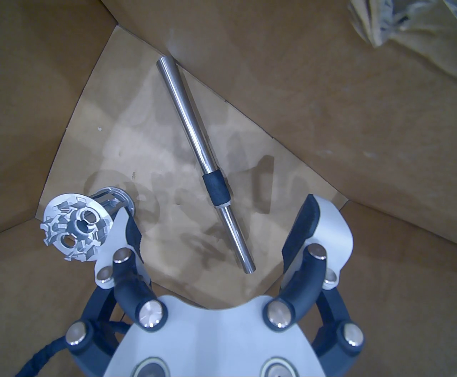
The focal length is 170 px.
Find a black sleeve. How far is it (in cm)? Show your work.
Location: (215, 189)
Edge pixels: (211, 172), (223, 205)
Span in the image = √((223 - 211)² + (205 - 172)²) = 35 px
Physical span ≈ 3.5 cm
Distance from the camera = focal length × physical span / span in the image = 170 × 3.5 / 35 = 17.0 cm
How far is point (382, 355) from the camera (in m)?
0.102
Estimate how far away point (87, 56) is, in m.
0.128
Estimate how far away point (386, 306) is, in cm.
11.6
